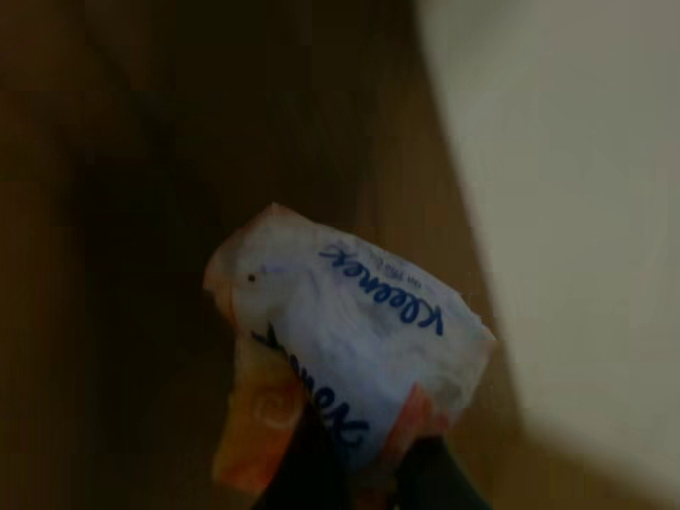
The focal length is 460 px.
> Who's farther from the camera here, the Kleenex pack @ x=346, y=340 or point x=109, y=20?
point x=109, y=20
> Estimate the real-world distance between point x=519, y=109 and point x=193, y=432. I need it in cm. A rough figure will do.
19cm
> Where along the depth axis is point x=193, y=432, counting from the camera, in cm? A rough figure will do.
18cm
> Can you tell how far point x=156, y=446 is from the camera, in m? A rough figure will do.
0.17m
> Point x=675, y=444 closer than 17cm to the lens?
no
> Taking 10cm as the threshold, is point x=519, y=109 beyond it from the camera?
yes
